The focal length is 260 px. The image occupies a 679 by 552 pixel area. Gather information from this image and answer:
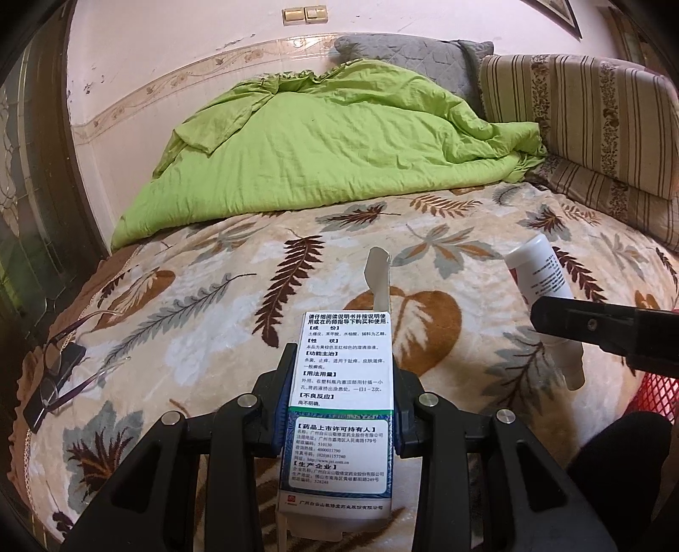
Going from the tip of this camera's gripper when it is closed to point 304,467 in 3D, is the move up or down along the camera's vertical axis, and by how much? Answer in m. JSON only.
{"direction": "down", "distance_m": 0.021}

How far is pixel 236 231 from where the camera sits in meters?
0.49

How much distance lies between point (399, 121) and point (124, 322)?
2.620ft

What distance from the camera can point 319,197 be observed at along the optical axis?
0.55m

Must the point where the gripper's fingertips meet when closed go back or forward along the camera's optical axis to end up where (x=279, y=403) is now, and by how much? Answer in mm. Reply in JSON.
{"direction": "back", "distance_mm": 52}

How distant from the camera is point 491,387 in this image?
0.15 m

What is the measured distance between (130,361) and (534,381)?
1.253 feet

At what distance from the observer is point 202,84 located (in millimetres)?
658

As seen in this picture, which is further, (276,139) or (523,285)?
(276,139)

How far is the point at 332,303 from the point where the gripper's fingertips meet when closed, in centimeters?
13.7

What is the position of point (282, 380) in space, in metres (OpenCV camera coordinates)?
(-0.020, 0.035, 0.087)

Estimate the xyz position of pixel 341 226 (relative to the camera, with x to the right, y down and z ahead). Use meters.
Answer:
(0.006, -0.098, 0.448)

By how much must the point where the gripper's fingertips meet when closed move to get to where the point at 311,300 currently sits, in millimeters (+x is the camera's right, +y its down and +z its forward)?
(-28, -16, 143)

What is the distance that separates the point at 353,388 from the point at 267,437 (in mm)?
32

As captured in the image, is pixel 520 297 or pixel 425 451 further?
pixel 520 297

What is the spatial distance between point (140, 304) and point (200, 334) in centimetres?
16.3

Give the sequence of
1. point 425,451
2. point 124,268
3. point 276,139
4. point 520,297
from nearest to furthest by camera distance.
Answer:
point 425,451 < point 520,297 < point 124,268 < point 276,139

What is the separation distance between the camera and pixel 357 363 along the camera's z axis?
86 mm

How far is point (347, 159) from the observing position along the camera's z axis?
0.59m

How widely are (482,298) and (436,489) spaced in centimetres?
23.2

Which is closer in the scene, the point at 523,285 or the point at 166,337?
the point at 523,285

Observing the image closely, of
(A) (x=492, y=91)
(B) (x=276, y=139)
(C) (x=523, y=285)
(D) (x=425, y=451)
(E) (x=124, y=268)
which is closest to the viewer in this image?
(D) (x=425, y=451)

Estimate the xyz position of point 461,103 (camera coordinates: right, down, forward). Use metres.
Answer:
(0.395, -0.573, 0.621)

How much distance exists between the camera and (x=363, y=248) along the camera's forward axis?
1.206 feet

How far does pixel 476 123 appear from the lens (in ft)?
1.98

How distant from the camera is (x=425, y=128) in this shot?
645mm

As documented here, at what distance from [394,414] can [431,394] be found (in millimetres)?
15
